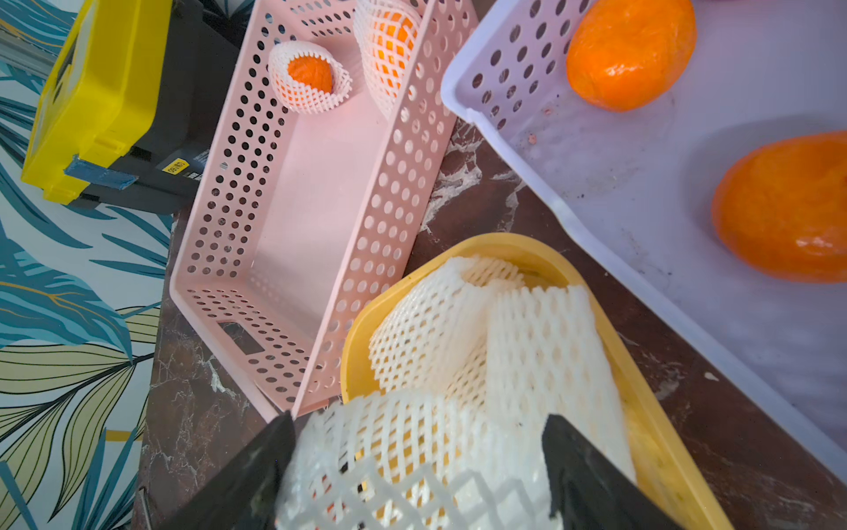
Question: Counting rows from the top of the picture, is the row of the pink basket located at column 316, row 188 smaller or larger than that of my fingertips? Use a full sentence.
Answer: The row number is smaller for the pink basket located at column 316, row 188.

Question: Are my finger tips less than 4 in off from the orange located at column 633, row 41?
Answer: No

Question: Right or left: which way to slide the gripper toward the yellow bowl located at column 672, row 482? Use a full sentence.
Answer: Horizontally, the yellow bowl located at column 672, row 482 is offset from the gripper to the right.

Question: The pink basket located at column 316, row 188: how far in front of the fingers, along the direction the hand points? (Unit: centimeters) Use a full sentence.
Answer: In the gripper's forward direction, the gap from the tips to the pink basket located at column 316, row 188 measures 28.6 cm.

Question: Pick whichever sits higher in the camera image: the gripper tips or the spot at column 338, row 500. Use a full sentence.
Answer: In the camera image, the gripper tips appear higher than the spot at column 338, row 500.

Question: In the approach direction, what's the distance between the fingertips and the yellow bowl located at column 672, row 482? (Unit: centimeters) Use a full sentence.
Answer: Ignoring sideways offset, the yellow bowl located at column 672, row 482 is ahead of the fingertips along the gripper's pointing direction by 0.7 cm.

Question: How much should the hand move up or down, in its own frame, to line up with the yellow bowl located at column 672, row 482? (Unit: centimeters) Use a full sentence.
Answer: The up/down offset of the yellow bowl located at column 672, row 482 from the tool axis, in the end effector's frame, is 3.7 cm down.

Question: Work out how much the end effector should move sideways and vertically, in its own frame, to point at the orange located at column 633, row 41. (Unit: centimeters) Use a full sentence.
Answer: To center the orange located at column 633, row 41 on the tool axis, the gripper moves 11.5 cm right and 11.5 cm up.

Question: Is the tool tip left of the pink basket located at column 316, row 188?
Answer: No

